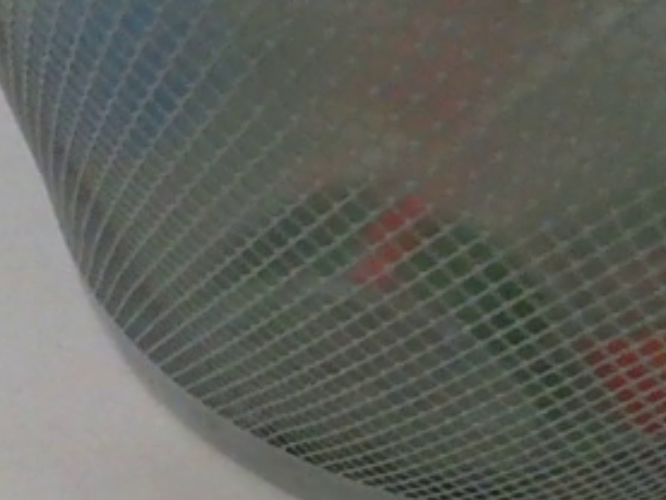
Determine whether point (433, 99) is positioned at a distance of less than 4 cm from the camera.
no
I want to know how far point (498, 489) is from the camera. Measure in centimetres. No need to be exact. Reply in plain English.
16 cm or so.
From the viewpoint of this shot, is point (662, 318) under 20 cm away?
yes
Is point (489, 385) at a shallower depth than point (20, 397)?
yes
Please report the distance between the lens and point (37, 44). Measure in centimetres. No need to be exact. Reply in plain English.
Estimated at 12 cm.
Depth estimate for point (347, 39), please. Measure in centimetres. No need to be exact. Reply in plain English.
I'd say 9 cm.
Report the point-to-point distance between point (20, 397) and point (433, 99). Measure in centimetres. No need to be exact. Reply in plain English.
approx 13 cm
